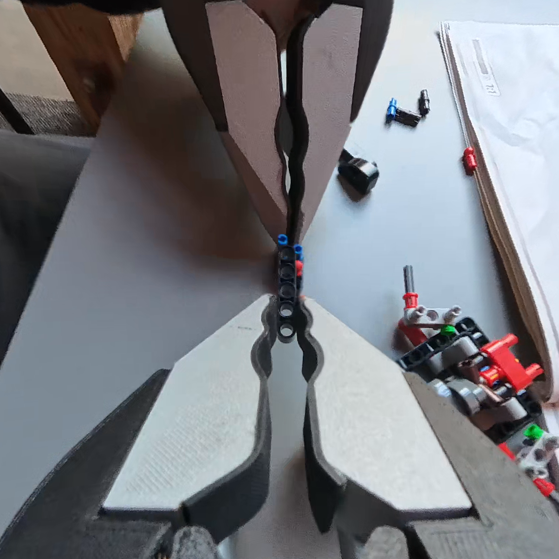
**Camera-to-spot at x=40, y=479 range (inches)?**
6.0 inches or so.

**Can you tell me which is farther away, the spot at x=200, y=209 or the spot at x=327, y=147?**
My answer is the spot at x=200, y=209.

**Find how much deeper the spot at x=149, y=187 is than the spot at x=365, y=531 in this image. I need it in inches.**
6.4 inches more distance.

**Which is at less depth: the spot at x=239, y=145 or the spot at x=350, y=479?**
Going with the spot at x=350, y=479.

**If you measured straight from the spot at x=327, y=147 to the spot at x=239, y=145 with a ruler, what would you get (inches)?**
It's about 1.6 inches.

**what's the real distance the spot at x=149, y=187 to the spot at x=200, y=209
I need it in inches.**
approx 1.3 inches

